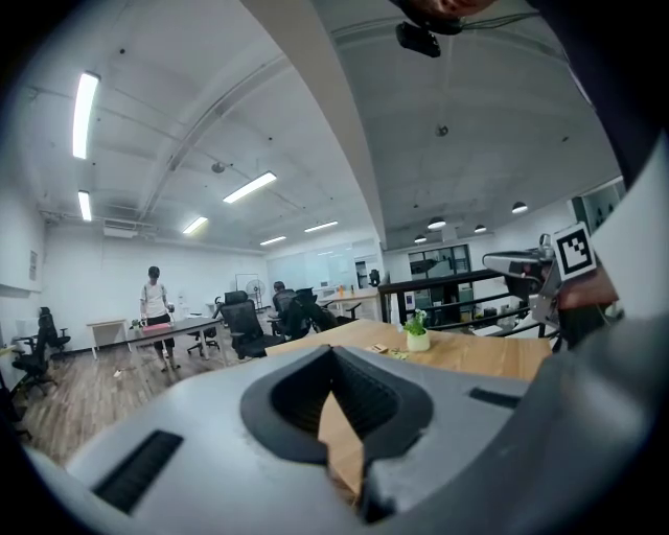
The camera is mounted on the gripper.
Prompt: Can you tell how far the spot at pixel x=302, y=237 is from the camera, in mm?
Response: 5948

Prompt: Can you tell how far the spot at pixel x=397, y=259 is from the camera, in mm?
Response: 6492

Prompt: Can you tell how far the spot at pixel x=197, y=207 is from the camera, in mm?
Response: 3354

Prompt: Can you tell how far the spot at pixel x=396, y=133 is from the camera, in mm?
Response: 2247

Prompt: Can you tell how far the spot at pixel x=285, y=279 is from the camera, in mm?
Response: 5862

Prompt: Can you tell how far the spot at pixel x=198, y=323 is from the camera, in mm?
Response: 1613

